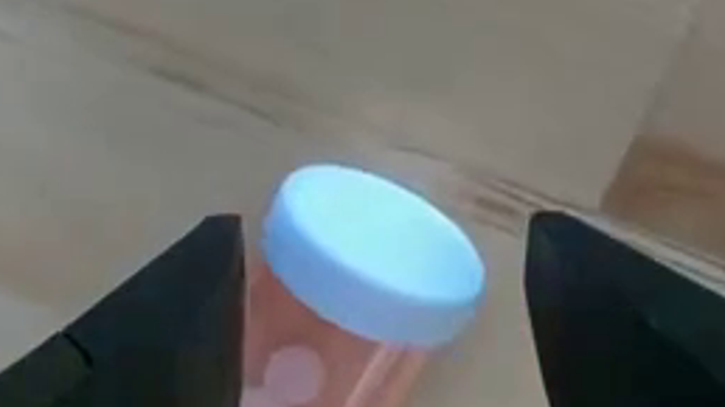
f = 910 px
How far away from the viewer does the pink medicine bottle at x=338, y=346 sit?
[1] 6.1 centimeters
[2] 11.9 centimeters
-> [2]
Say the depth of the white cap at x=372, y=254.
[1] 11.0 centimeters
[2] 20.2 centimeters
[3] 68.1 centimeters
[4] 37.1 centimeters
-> [1]
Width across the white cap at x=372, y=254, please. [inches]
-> 0.8 inches
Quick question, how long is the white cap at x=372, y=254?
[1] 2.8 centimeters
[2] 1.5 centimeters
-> [1]
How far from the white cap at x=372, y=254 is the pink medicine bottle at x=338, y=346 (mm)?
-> 17 millimeters
